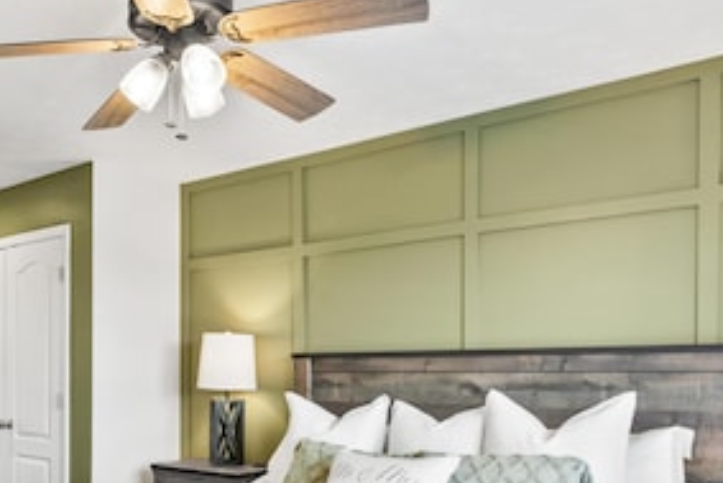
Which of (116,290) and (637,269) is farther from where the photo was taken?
(116,290)

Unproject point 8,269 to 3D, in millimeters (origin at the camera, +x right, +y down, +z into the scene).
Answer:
(-2188, 152, 4722)

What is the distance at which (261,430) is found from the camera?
4352 mm

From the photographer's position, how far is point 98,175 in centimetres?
437

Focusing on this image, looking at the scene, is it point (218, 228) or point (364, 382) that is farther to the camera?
point (218, 228)

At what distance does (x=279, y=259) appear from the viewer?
4436 mm

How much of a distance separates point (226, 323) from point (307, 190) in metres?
0.89

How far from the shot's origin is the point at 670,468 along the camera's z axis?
9.64ft

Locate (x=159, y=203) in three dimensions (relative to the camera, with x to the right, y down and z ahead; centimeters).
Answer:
(-120, -24, 474)

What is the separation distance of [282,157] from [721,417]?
2401 mm

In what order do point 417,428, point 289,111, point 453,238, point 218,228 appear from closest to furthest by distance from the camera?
point 289,111, point 417,428, point 453,238, point 218,228

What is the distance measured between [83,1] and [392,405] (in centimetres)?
212

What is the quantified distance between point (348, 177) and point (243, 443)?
151 centimetres

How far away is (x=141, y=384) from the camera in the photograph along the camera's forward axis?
4.44 m

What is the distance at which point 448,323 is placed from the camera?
3.89 m

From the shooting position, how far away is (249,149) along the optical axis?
4.35 metres

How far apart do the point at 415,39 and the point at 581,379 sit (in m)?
1.49

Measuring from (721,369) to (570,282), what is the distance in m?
0.66

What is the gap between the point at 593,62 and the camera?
3.45 meters

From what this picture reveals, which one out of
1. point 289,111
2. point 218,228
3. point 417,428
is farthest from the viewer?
point 218,228

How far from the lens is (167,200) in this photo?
4798 mm

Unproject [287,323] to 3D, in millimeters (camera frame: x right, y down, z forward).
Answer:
(-406, 442, 4364)

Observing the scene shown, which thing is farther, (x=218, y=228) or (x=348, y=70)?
(x=218, y=228)
